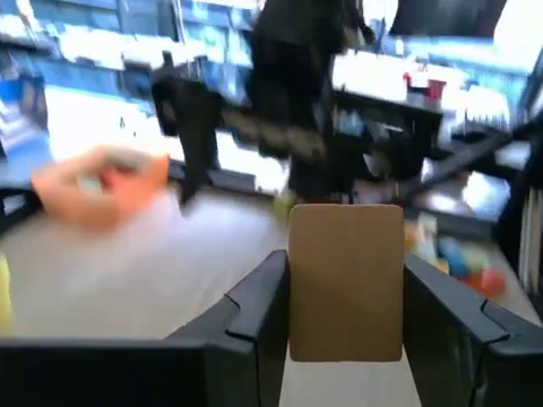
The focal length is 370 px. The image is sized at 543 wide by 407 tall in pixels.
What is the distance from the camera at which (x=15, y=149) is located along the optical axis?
2.541 metres

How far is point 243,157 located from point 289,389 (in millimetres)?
501

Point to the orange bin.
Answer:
[102, 185]

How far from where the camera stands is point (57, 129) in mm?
2965

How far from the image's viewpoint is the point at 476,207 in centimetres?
66.9

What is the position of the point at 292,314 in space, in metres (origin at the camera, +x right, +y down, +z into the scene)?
(0.005, 0.028, 0.093)

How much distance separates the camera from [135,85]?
9.668ft

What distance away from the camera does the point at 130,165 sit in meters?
0.666

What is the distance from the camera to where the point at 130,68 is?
183.0cm

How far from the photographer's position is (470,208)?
669 millimetres

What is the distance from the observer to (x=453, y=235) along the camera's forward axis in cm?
60.5

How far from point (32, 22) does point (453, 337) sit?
2919mm

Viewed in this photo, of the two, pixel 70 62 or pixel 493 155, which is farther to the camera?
pixel 70 62

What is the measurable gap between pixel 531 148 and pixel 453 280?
1.889 ft

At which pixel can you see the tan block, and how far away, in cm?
[345,282], 9.1 cm

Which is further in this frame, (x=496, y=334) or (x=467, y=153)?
(x=467, y=153)

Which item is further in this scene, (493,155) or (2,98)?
(2,98)

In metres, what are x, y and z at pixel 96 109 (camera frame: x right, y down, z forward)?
(-1.546, -0.840, 3.366)

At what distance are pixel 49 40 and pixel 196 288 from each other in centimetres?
213.9
